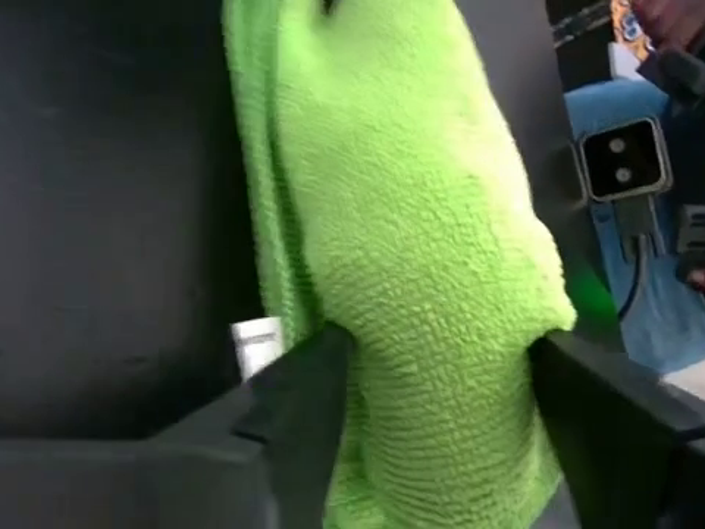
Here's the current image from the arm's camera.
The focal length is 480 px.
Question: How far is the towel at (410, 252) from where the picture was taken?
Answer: 9.5 cm

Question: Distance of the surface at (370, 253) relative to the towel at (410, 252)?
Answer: 0.8 cm

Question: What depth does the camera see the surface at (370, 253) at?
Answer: 9.7 cm

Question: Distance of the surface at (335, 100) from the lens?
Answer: 10.8 cm

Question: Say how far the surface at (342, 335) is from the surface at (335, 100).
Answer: 5.3 cm

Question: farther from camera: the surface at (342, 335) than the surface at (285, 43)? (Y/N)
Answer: N

